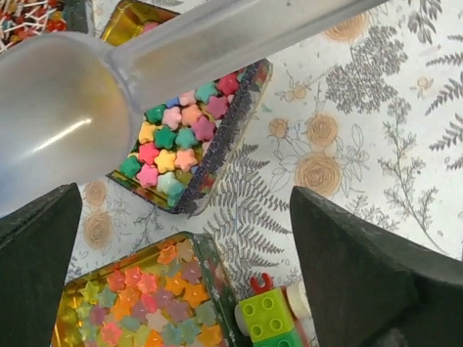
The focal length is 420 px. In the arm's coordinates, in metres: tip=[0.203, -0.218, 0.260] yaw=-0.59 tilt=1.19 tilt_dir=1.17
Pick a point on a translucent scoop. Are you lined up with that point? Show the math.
Translucent scoop: at (27, 129)
Where the gripper would land if lowered straight down: (305, 234)
Gap right in the image ≈ -0.042 m
Gap up in the image ≈ 0.021 m
Image right, in the arm's axes = (cos(yaw), sin(yaw)) = (cos(-0.59), sin(-0.59)) = (0.831, -0.556)
Image up, in the arm's axes = (-sin(yaw), cos(yaw)) = (0.556, 0.831)
Move = gap right * image right + gap up * image up = -0.042 * (0.831, -0.556) + 0.021 * (0.556, 0.831) = (-0.023, 0.041) m
New position = tip + move = (0.203, -0.218) + (-0.023, 0.041) = (0.180, -0.177) m
Length of the move = sqrt((-0.023)^2 + 0.041^2) = 0.047 m
Lined up (within 0.02 m)? 0.047 >= 0.02, so no
